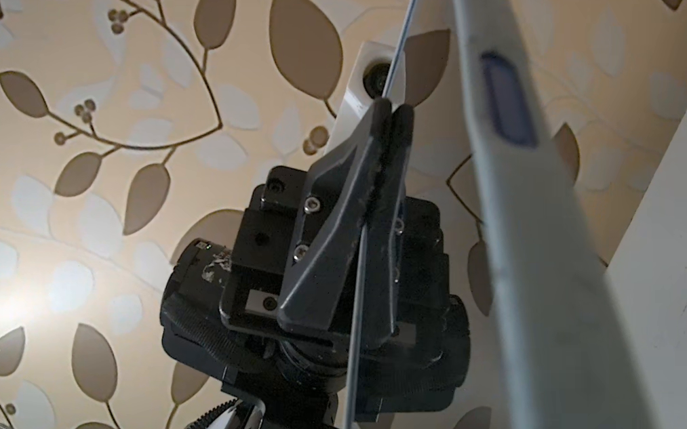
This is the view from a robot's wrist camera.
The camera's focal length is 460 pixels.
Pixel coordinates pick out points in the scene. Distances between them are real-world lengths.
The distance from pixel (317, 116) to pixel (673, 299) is 44.9 cm.
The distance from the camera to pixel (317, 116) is 63.3 cm.
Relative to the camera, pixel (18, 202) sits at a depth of 64.5 cm.
